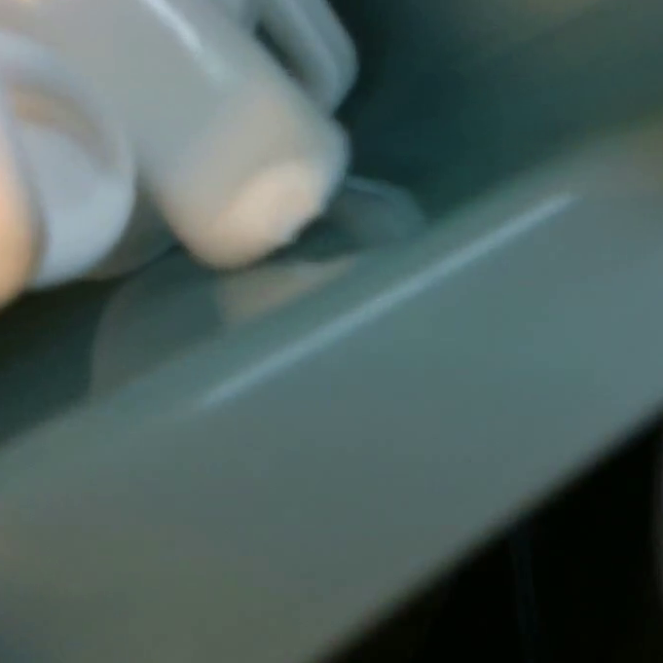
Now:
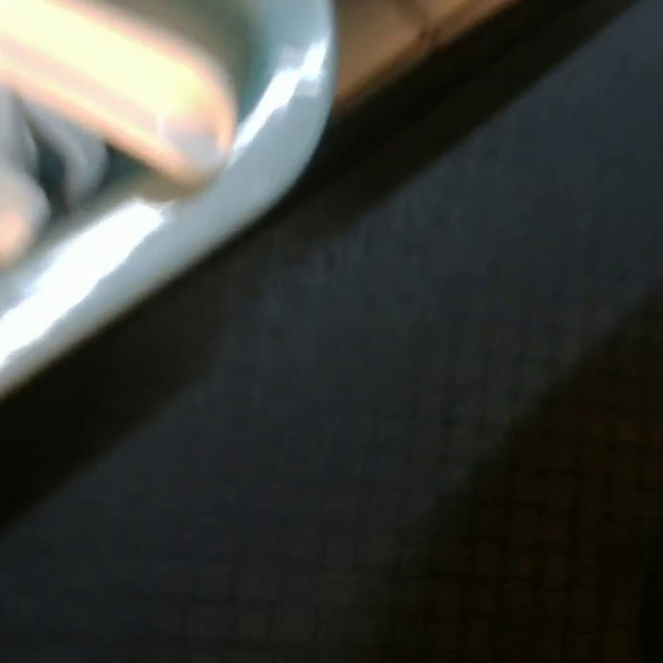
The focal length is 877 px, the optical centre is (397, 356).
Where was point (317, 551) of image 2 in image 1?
out of view
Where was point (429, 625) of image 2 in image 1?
out of view
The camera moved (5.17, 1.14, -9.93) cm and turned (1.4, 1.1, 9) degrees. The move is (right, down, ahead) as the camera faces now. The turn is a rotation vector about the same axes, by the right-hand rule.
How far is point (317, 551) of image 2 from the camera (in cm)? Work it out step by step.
In image 1: out of view, so can't triangulate
Estimated depth ~ 23.1 cm
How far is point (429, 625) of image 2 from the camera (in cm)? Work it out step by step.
In image 1: out of view, so can't triangulate
Estimated depth ~ 23.7 cm
